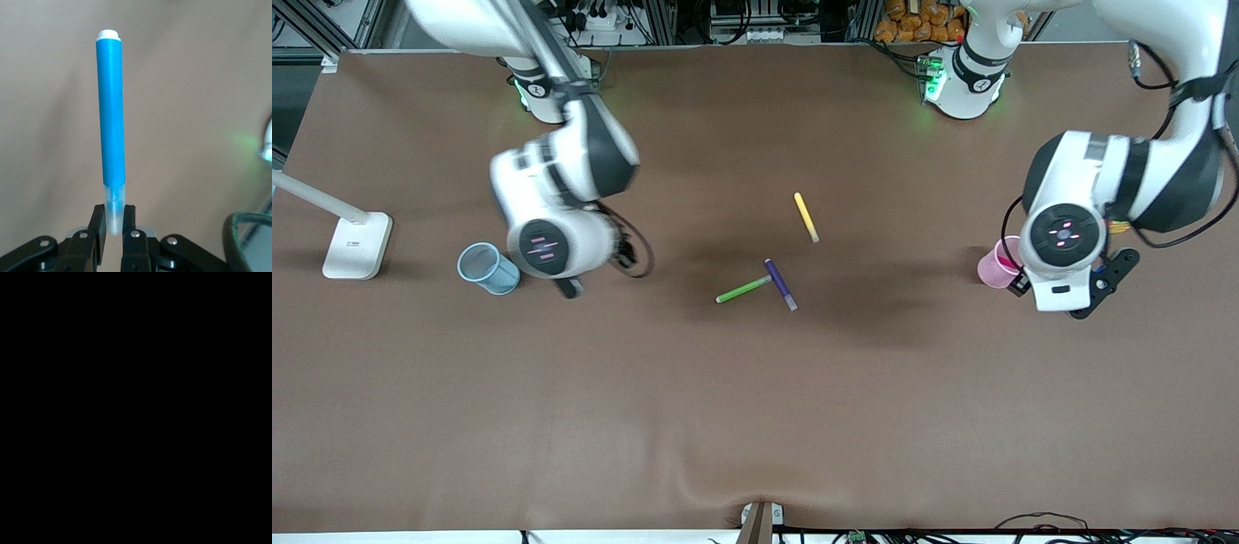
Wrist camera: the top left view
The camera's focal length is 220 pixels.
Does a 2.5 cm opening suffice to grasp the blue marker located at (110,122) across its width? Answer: Yes
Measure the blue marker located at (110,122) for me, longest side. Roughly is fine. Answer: ~13 cm
